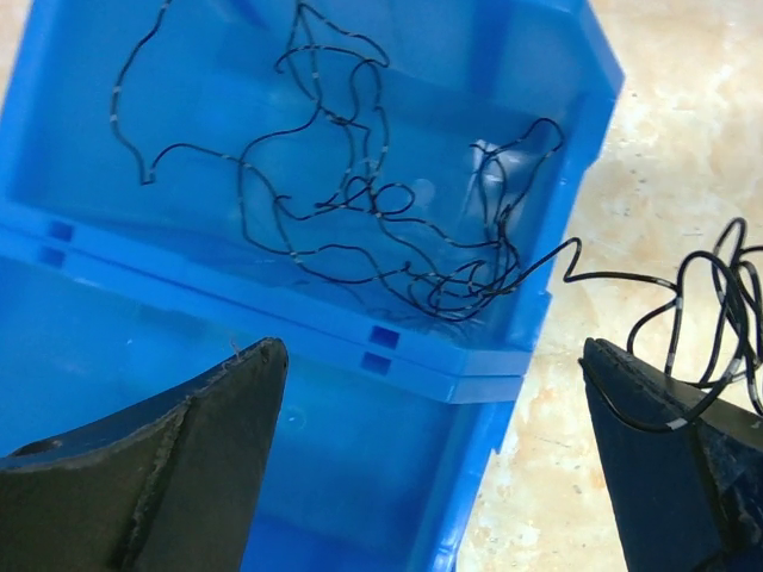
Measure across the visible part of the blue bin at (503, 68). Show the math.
Physical span ≈ 23.9 cm
Opposite edges: (24, 38), (568, 217)
Span in the image = √((568 - 24)² + (217 - 38)²) = 573 px
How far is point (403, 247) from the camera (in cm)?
30.1
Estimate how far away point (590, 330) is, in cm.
30.5
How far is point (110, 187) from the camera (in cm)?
24.6
